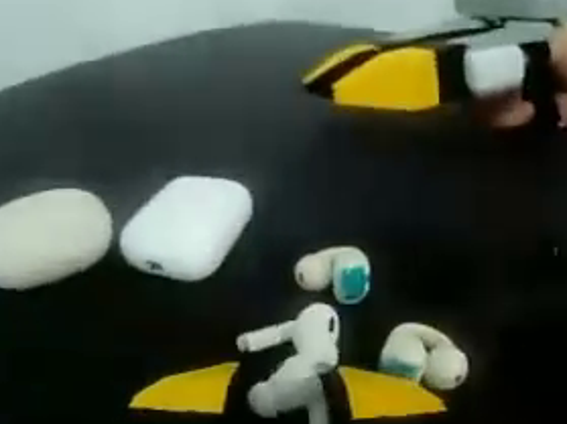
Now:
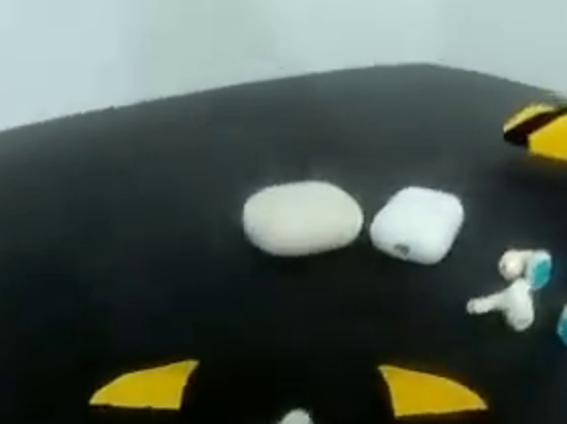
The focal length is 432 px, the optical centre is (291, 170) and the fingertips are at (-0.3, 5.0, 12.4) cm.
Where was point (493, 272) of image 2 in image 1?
[288, 285]
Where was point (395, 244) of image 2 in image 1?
[146, 259]
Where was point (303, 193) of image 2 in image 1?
[45, 205]
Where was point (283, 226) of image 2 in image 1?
[9, 255]
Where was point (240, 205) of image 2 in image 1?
out of view
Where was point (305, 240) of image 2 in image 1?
[41, 266]
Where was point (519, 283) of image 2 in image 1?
[318, 303]
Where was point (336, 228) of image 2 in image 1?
[78, 246]
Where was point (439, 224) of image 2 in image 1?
[209, 224]
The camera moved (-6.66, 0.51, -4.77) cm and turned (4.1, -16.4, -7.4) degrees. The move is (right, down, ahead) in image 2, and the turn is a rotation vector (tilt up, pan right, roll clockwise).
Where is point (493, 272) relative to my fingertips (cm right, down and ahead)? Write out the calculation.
In image 1: (288, 285)
Lens distortion: too large to triangulate
Depth by eye ≈ 20.2 cm
Right of the camera ≈ 10.5 cm
Down from the camera ≈ 5.3 cm
Offset = (right, down, depth) - fingertips = (10.5, 5.3, 20.2) - (-0.3, 5.0, 12.4) = (10.8, 0.3, 7.8) cm
Between the fingers? no
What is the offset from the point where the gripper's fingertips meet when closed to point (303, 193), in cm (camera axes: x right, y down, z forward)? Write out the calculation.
In image 1: (45, 205)
Lens distortion: too large to triangulate
Depth by eye ≈ 23.2 cm
Right of the camera = (x - centre x) · depth / focal length = (303 - 291) · 23.2 / 432 = 0.6 cm
Down from the camera = (y - centre y) · depth / focal length = (193 - 170) · 23.2 / 432 = 1.2 cm
Offset = (right, down, depth) - fingertips = (0.6, 1.2, 23.2) - (-0.3, 5.0, 12.4) = (0.9, -3.8, 10.8) cm
Between the fingers? no
